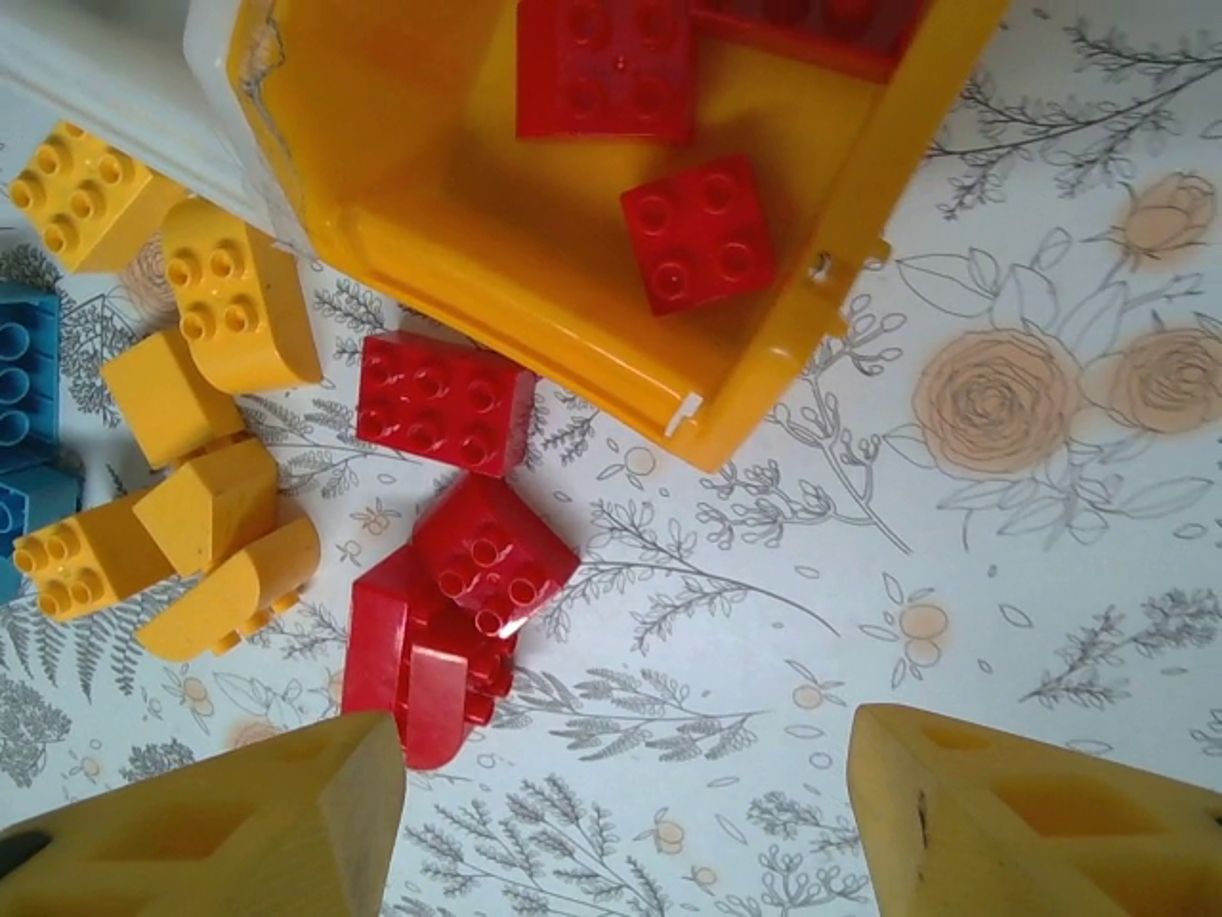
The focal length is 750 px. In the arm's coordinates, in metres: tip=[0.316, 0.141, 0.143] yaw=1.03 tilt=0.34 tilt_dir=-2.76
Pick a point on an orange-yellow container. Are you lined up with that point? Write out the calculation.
Orange-yellow container: at (422, 134)
Going straight down, the gripper lands at: (740, 476)
Error right in the picture: about -0.082 m
Error up in the picture: about 0.094 m
Picture right, in the arm's axes = (cos(yaw), sin(yaw)) = (cos(1.03), sin(1.03)) = (0.515, 0.857)
Picture up, in the arm's axes = (-sin(yaw), cos(yaw)) = (-0.857, 0.515)
Move = error right * picture right + error up * picture up = -0.082 * (0.515, 0.857) + 0.094 * (-0.857, 0.515) = (-0.123, -0.022) m
Goal = tip + move = (0.316, 0.141) + (-0.123, -0.022) = (0.193, 0.119) m
Length of the move = sqrt((-0.123)^2 + (-0.022)^2) = 0.125 m
Lined up (within 0.02 m)? 0.125 >= 0.02, so no
